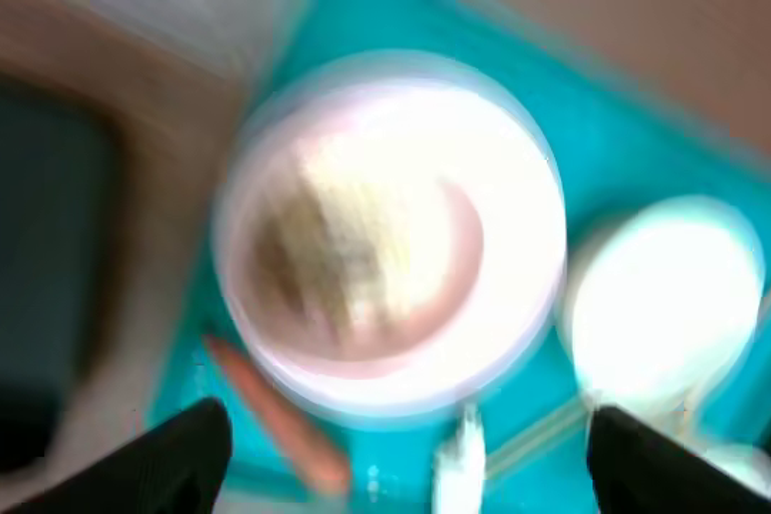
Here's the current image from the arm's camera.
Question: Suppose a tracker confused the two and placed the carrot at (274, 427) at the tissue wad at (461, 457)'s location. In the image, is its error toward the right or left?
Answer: right

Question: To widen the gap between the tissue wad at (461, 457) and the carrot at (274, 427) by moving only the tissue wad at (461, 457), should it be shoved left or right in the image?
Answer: right

